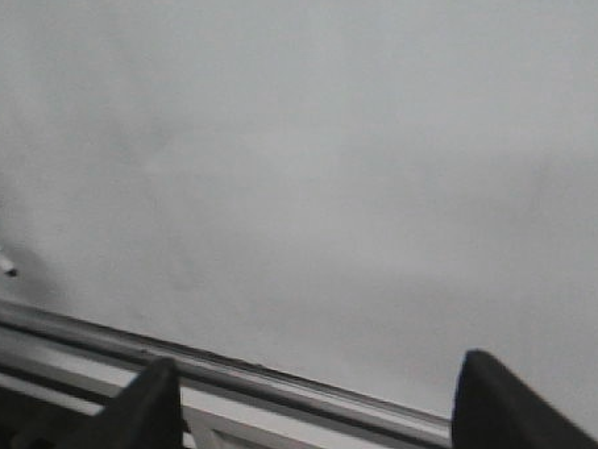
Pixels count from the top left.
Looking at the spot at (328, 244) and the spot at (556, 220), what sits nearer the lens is the spot at (556, 220).
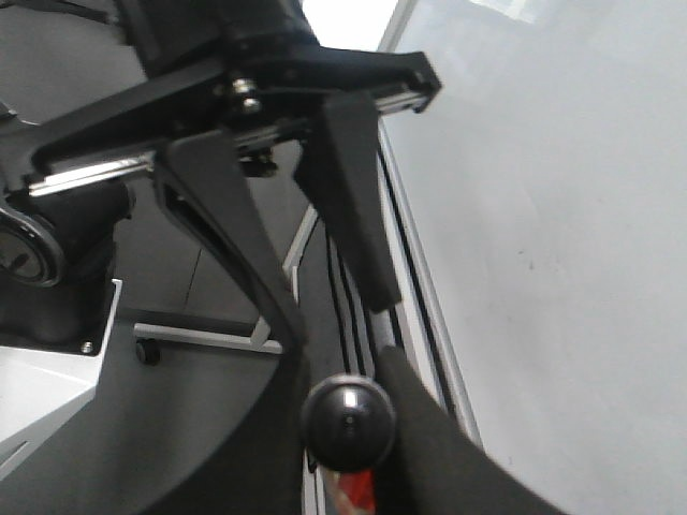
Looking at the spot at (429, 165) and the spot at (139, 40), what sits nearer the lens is the spot at (139, 40).
